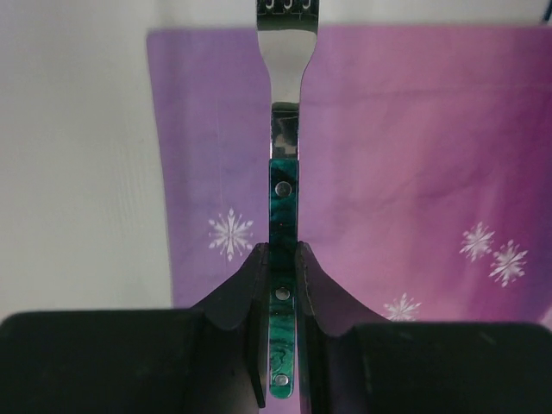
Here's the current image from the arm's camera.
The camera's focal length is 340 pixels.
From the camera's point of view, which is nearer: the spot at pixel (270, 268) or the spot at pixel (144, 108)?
the spot at pixel (270, 268)

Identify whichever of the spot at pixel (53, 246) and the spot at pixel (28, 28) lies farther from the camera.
the spot at pixel (53, 246)

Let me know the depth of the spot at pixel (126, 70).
254 mm

